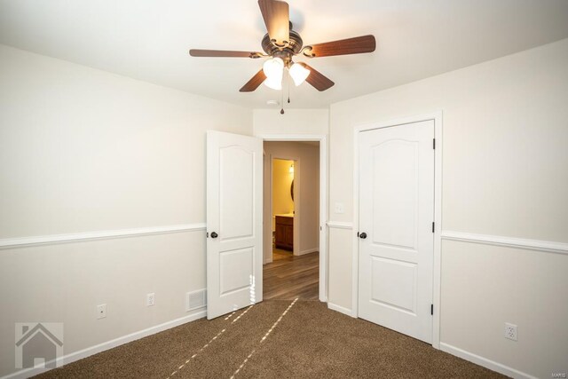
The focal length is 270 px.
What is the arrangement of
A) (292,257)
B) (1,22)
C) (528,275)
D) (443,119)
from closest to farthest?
1. (1,22)
2. (528,275)
3. (443,119)
4. (292,257)

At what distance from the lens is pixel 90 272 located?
2338 mm

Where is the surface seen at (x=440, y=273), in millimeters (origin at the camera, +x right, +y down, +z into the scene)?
(1416, 762, 2453)

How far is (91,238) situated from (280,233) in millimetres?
4439

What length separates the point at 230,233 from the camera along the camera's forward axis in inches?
124

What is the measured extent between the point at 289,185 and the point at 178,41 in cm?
572

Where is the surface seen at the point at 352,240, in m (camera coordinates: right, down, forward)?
(0.79, 0.58, 3.11)

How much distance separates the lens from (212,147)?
3.01 m

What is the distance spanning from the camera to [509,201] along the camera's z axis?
210cm

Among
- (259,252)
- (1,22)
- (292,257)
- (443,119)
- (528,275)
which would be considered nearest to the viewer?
(1,22)

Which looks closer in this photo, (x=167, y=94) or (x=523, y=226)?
(x=523, y=226)

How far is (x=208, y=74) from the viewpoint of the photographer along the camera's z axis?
246cm

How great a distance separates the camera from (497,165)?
2158 mm

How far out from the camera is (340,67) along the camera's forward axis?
7.57 ft

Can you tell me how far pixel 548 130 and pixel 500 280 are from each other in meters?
1.17

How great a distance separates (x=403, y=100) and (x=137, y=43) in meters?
2.38

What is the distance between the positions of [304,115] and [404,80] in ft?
4.11

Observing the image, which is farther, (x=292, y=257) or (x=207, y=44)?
(x=292, y=257)

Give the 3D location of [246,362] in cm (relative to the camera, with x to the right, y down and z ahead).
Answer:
(-31, 143, 224)

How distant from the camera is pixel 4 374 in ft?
6.47

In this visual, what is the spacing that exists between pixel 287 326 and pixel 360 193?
1617mm

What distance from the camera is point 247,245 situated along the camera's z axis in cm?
331

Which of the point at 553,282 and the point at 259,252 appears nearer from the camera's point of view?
the point at 553,282
